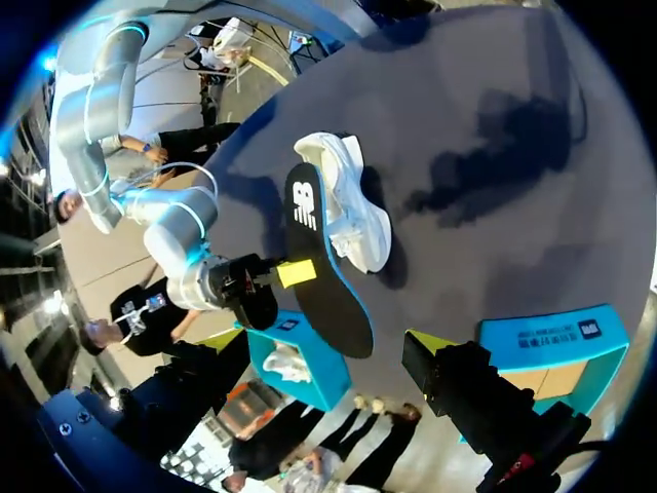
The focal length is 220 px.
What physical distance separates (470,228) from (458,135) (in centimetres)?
16.6

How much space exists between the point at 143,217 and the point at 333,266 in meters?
0.492

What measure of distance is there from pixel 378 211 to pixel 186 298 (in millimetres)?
404

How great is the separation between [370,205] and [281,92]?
0.390 metres

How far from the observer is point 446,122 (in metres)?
0.285

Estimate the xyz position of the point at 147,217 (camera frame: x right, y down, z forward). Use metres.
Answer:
(-0.430, -0.082, 0.384)

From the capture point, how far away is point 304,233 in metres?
0.239

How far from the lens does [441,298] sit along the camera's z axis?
15.53 inches

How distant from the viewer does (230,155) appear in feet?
2.142

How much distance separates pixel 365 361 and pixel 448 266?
379mm

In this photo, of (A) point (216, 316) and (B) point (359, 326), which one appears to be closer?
(B) point (359, 326)

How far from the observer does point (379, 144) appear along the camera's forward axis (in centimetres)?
37.2

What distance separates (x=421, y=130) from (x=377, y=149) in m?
0.095

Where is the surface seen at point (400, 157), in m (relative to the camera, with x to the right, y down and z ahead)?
(0.137, -0.173, 0.358)

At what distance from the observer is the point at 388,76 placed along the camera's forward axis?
0.303m

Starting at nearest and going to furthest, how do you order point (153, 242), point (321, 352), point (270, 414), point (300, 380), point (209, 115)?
point (153, 242), point (321, 352), point (300, 380), point (209, 115), point (270, 414)

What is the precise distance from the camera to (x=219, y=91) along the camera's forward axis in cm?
172.2

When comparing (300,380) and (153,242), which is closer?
(153,242)

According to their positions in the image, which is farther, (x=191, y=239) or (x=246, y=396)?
(x=246, y=396)

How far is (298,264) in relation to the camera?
23.9cm

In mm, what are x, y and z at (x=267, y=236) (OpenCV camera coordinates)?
(-184, -46, 655)

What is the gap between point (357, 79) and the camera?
33.9 cm

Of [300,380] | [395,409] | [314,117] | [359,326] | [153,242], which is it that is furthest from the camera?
[395,409]
